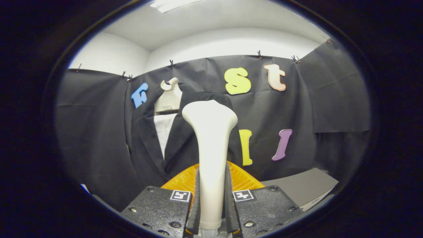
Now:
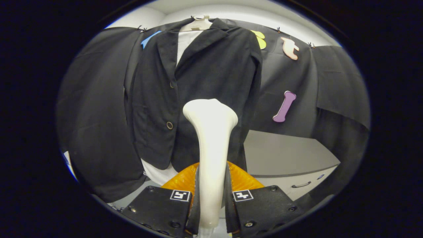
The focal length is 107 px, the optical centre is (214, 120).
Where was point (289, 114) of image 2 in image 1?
[288, 148]
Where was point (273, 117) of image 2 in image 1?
[272, 158]
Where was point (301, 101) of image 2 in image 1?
[298, 132]
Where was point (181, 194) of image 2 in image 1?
on the gripper
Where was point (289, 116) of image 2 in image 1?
[289, 151]
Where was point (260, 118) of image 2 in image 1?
[258, 162]
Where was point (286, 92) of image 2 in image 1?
[281, 131]
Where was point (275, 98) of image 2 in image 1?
[269, 143]
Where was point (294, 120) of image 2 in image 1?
[294, 154]
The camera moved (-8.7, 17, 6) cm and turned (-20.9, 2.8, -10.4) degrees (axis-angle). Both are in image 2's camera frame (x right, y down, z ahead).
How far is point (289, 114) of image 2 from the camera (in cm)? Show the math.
Match in image 1: (288, 148)
Lens distortion: too large to triangulate
Depth by eye ≈ 71.8 cm
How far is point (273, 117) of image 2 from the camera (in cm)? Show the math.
Match in image 1: (272, 158)
Lens distortion: too large to triangulate
Depth by eye ≈ 74.7 cm
